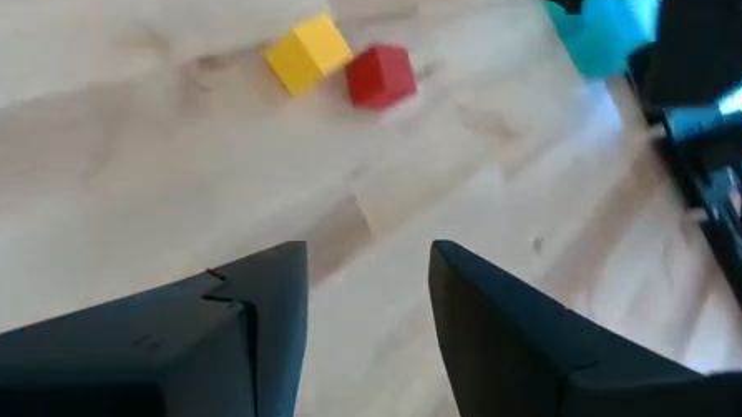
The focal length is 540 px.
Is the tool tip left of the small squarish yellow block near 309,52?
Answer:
No
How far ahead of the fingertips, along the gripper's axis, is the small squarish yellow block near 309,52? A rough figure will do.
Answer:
8 in
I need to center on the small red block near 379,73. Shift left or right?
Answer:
Right
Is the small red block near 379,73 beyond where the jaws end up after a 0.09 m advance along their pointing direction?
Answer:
Yes
